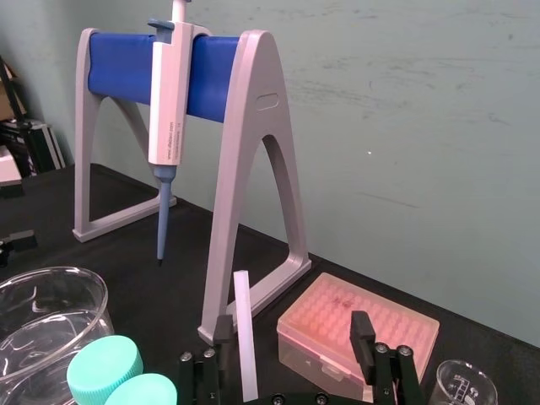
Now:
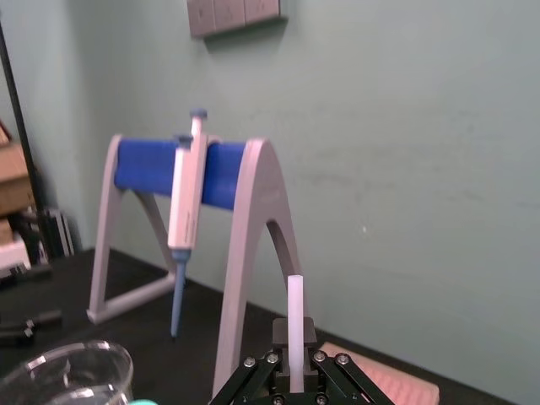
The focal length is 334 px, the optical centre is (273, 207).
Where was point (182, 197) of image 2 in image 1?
[163, 104]
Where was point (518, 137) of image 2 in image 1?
out of view
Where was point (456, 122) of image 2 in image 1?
[494, 28]
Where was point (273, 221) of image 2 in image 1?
[271, 136]
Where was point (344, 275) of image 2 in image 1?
[344, 201]
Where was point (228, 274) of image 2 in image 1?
[217, 196]
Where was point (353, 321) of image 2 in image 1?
[349, 247]
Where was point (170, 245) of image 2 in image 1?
[150, 160]
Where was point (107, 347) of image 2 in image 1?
[77, 273]
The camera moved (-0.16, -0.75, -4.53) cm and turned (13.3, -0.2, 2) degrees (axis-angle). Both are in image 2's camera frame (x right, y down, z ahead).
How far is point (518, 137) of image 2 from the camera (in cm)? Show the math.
In image 1: out of view, so can't triangulate
Estimated depth ≈ 50.8 cm
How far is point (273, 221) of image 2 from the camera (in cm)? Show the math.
In image 1: (271, 136)
Lens distortion: small
With the camera's turn undone = (271, 136) rotated by (-13.3, 0.2, -2) degrees = (271, 215)
Shift in y = 215 − 221 = -6 px, too small to triangulate
Estimated depth ≈ 34.7 cm
